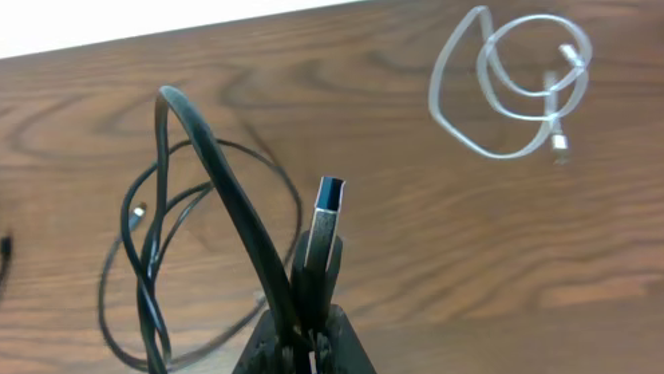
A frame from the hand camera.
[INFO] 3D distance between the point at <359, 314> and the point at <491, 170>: 19.6 cm
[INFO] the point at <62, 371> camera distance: 40.1 cm
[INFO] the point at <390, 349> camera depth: 41.4 cm
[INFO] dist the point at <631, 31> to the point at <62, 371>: 68.5 cm
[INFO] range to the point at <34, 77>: 46.8 cm
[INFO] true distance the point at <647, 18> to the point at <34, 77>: 68.1 cm
